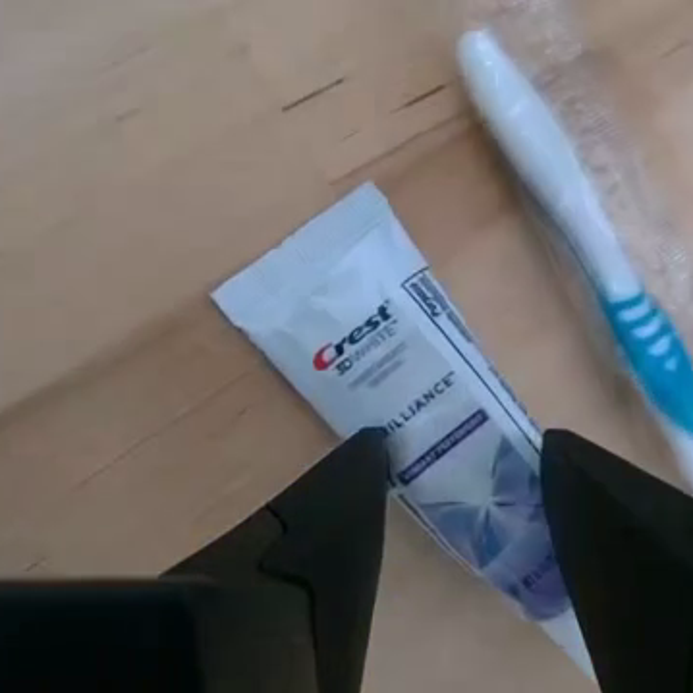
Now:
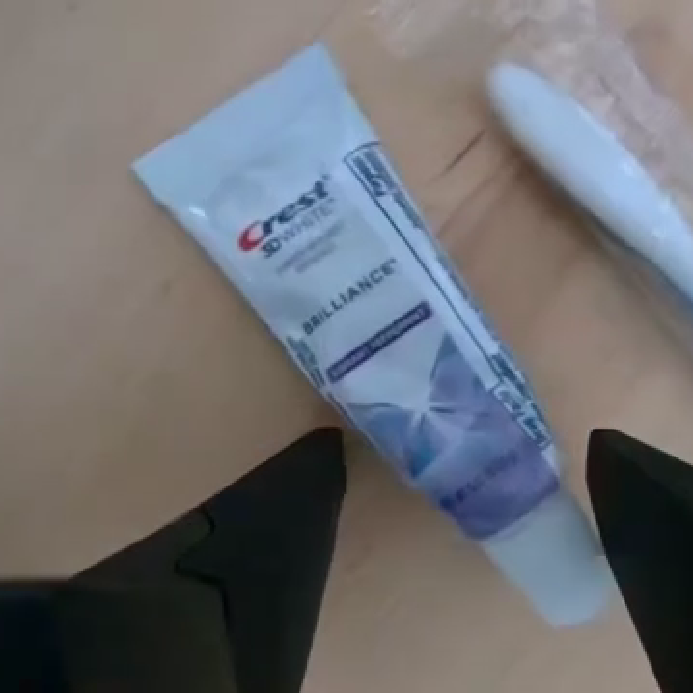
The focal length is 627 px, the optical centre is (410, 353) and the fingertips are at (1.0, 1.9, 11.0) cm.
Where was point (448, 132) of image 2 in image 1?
[414, 76]
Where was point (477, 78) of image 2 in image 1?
[451, 37]
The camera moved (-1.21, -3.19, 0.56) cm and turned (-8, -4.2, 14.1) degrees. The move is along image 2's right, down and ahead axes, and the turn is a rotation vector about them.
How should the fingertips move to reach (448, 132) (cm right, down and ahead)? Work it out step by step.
In image 1: (414, 76)
Lens distortion: small
With the camera's turn undone = (414, 76) rotated by (8, 4.2, -14.1) degrees = (378, -33)
Shift in y = -33 - 132 = -165 px
Pixels from centre = -33 - 353 = -386 px
Depth = (focal length * move down - pixels from centre * move ahead) / shift = (627 * (-3.19) - (-386) * 0.56) / (-165) = (-2000.13 - (-216.16)) / (-165) = -1783.97 / (-165) = 10.8 cm
Right of the camera = (x - centre x) * depth / focal length = (448 - 410) * 10.8 / 627 = 0.7 cm
Down from the camera = (y - centre y) * depth / focal length = (132 - 353) * 10.8 / 627 = -3.8 cm
From the fingertips = (right, down, depth) - fingertips = (0.7, -3.8, 10.8) - (1.0, 1.9, 11.0) = (-0.3, -5.7, -0.2) cm
Between the fingers? no
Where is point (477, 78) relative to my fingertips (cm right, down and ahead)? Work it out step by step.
In image 1: (451, 37)
Lens distortion: small
With the camera's turn undone = (451, 37) rotated by (8, 4.2, -14.1) degrees = (406, -89)
Shift in y = -89 - 78 = -167 px
Pixels from centre = -89 - 353 = -442 px
Depth = (focal length * move down - pixels from centre * move ahead) / shift = (627 * (-3.19) - (-442) * 0.56) / (-167) = (-2000.13 - (-247.52)) / (-167) = -1752.61 / (-167) = 10.5 cm
Right of the camera = (x - centre x) * depth / focal length = (477 - 410) * 10.5 / 627 = 1.1 cm
Down from the camera = (y - centre y) * depth / focal length = (78 - 353) * 10.5 / 627 = -4.6 cm
From the fingertips = (right, down, depth) - fingertips = (1.1, -4.6, 10.5) - (1.0, 1.9, 11.0) = (0.1, -6.5, -0.5) cm
Between the fingers? no
